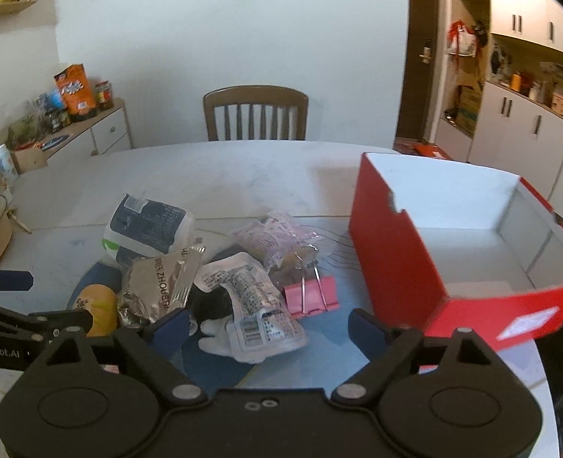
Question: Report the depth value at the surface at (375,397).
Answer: roughly 53 mm

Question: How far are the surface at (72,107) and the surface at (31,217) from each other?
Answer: roughly 775 mm

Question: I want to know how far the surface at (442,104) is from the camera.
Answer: roughly 2395 mm

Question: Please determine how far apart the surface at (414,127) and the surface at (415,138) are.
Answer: roughly 140 mm

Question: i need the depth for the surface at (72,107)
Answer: roughly 853 mm

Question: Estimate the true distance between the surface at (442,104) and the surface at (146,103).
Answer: roughly 2770 mm

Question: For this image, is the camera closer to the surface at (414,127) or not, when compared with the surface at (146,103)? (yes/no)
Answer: no

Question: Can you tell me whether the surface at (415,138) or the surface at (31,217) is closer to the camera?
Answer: the surface at (31,217)

